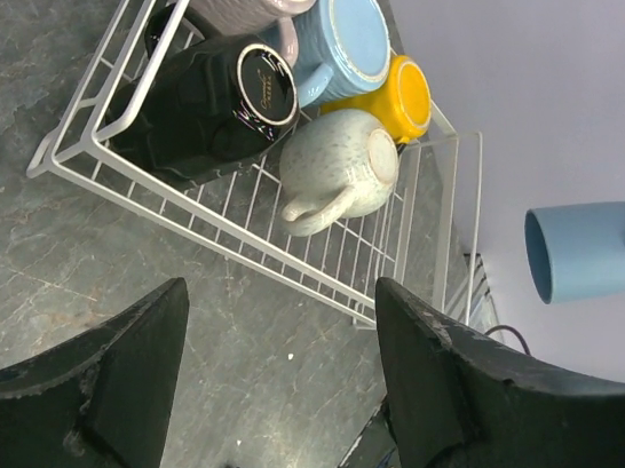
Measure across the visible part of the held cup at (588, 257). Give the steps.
Real size ≈ 6.9 cm
Opposite edges: (583, 204), (592, 297)
Size in pixels = √((592 − 583)² + (297 − 204)²) = 93 px
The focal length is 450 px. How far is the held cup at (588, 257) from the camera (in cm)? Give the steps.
Depth = focal length × real size / size in pixels = 450 × 6.9 / 93 = 33.4 cm
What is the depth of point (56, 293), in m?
0.30
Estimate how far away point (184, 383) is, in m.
0.37
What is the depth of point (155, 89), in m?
0.26
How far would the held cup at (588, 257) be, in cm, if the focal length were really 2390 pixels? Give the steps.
Depth = focal length × real size / size in pixels = 2390 × 6.9 / 93 = 177.3 cm
